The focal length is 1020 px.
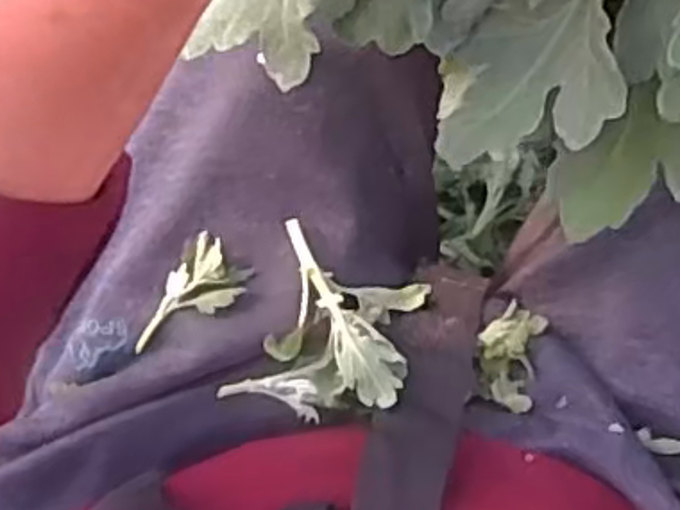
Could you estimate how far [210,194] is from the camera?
391 mm

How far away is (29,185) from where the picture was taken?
0.704 feet

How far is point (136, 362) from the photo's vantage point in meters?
0.400

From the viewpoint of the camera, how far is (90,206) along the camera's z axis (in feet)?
0.801

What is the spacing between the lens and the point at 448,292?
42.7 cm

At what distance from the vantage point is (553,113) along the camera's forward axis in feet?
0.872

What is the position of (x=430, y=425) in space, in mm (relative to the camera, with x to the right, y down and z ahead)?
(32, 61, 365)

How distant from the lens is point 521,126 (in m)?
0.271

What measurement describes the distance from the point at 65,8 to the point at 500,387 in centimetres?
27.0

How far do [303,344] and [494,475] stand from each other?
0.289ft

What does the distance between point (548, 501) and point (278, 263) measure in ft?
0.446

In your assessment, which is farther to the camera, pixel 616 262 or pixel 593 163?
pixel 616 262

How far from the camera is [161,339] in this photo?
400 mm

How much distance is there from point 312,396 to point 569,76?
0.576 feet

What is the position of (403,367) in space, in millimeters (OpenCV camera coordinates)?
(24, 43, 386)

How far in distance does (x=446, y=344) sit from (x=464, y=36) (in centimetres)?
15.6

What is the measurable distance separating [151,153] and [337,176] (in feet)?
0.241

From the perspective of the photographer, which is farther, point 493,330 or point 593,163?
point 493,330

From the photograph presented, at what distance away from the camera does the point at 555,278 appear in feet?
1.433

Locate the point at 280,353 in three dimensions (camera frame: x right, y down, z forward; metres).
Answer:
(-0.024, 0.038, 0.393)

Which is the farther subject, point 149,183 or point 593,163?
point 149,183
